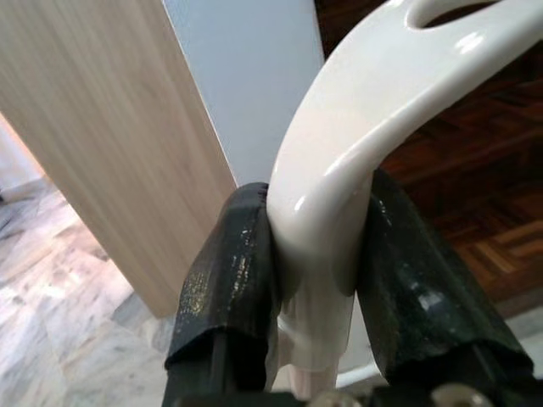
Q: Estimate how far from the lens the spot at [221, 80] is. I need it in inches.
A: 13.4in.
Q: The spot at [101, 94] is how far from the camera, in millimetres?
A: 756mm.
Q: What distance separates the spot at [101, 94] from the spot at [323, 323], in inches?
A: 32.2in.
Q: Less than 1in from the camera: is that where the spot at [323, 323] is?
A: No.
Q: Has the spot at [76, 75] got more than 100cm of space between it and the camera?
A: No.
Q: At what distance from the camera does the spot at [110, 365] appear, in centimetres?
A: 103.8cm.
